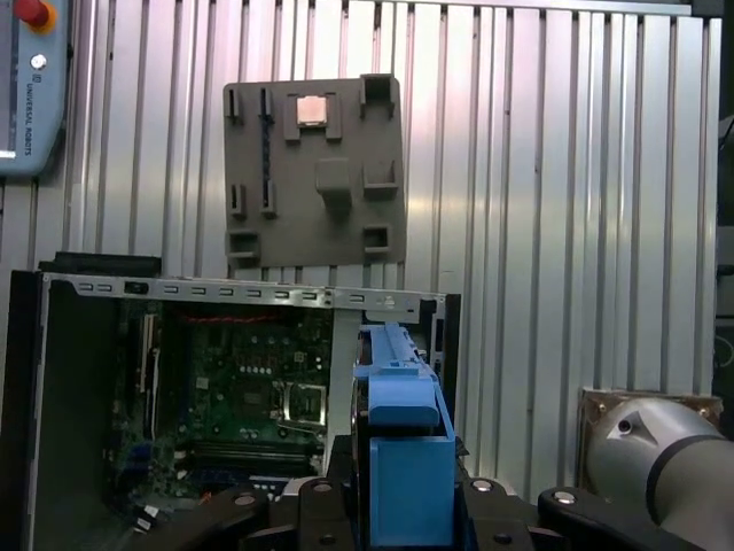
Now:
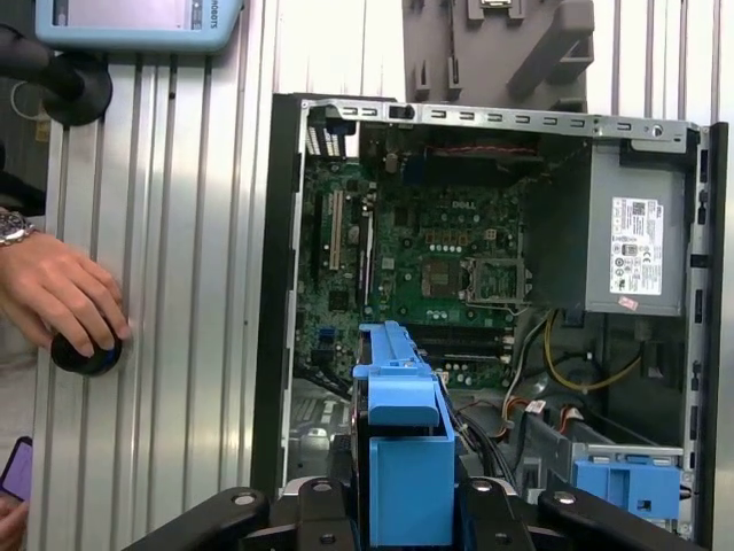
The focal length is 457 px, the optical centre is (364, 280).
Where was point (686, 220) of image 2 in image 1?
hidden
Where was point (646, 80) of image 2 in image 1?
[468, 194]
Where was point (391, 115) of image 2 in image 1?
[126, 290]
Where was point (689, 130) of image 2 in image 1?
[423, 301]
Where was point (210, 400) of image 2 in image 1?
hidden
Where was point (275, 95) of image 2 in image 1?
[14, 272]
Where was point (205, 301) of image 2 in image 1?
hidden
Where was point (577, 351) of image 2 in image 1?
hidden
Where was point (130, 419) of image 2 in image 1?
out of view
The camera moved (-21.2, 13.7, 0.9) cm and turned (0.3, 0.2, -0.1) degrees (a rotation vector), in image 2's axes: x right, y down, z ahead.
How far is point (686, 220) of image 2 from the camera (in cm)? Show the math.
In image 1: hidden, so can't triangulate
Depth ≈ 36.3 cm
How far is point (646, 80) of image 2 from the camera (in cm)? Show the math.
In image 1: (468, 194)
Lens distortion: small
Corrected for the turn = (468, 194) rotated by (-0.3, -0.2, 0.1) degrees = (466, 197)
Parallax in x = 466 - 646 = -180 px
Pixels from centre = 466 - 364 = 102 px
Depth = (focal length * move right - pixels from centre * move ahead) / parallax = (457 * (-21.2) - 102 * 0.9) / (-180) = (-9688.4 - 91.8) / (-180) = -9780.2 / (-180) = 54.3 cm
